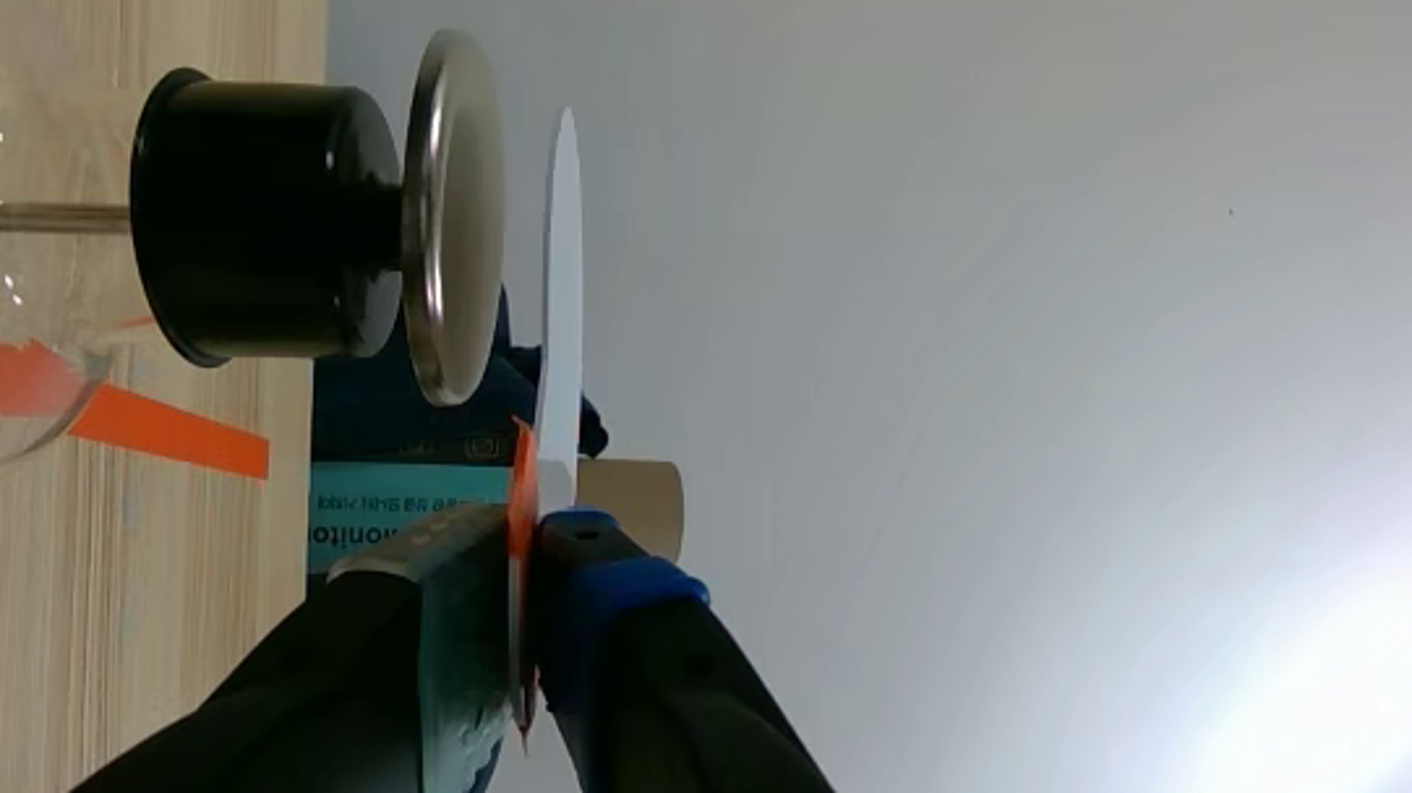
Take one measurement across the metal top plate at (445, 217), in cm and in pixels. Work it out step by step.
Actual size ≈ 4.7 cm
Opposite edges: (447, 405), (459, 33)
Size in the image = √((459 - 447)² + (405 - 33)²) = 372 px
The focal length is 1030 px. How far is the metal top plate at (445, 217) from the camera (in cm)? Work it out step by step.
Distance from the camera = focal length × actual size / size in the image = 1030 × 4.7 / 372 = 13.0 cm
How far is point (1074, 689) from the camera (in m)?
1.38
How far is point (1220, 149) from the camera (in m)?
0.89
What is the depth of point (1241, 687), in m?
1.35
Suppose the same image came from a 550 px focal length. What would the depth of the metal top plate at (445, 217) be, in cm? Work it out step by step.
Distance from the camera = focal length × actual size / size in the image = 550 × 4.7 / 372 = 6.9 cm
